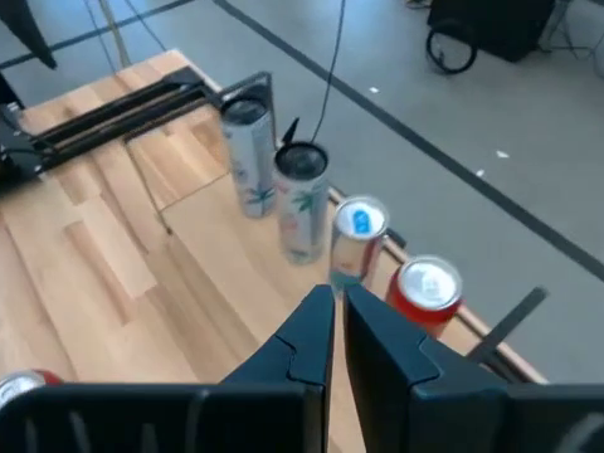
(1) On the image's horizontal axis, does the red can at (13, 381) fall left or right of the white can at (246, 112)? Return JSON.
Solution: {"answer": "left"}
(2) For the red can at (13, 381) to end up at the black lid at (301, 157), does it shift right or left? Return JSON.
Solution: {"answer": "right"}
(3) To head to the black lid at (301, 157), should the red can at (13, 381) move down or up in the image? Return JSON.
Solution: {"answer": "up"}
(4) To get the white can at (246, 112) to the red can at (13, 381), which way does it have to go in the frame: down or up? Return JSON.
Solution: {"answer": "down"}
